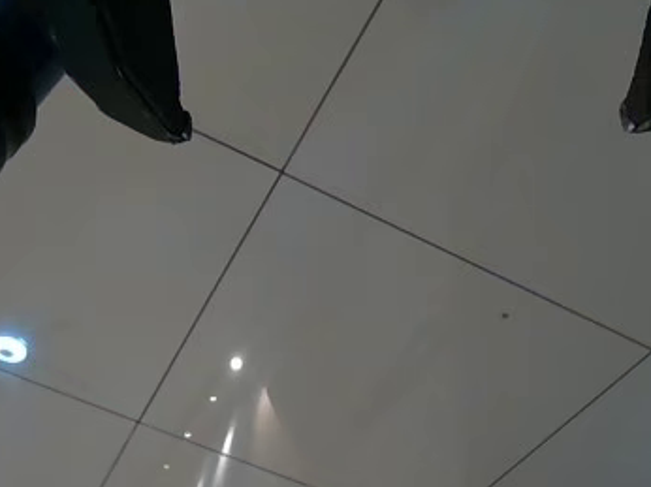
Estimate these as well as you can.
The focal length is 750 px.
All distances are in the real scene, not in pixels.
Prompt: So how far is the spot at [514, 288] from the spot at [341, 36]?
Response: 36.6 cm

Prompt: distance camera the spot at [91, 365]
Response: 98.7 cm

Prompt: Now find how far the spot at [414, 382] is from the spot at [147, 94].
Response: 90.9 cm

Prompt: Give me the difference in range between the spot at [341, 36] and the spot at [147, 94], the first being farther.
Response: 62.3 cm

